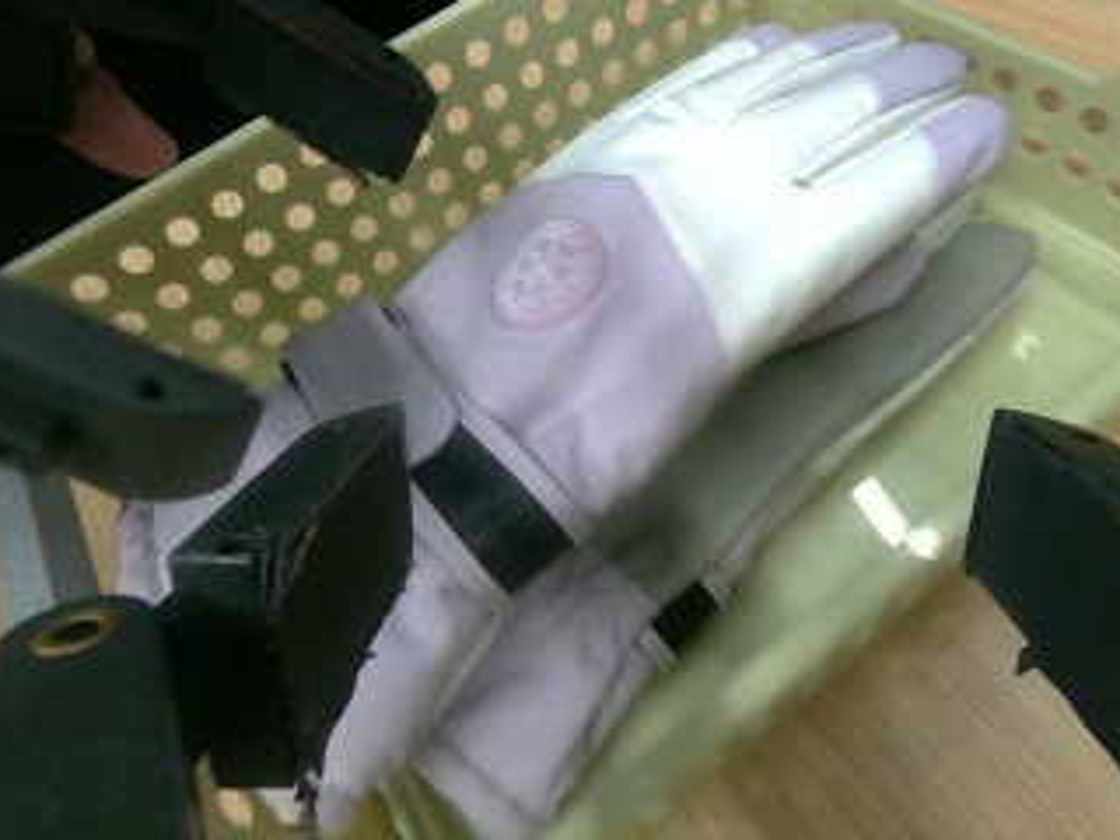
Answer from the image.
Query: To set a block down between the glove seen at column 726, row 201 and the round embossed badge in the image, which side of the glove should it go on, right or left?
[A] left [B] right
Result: A
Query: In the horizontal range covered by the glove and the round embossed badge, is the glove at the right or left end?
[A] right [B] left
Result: A
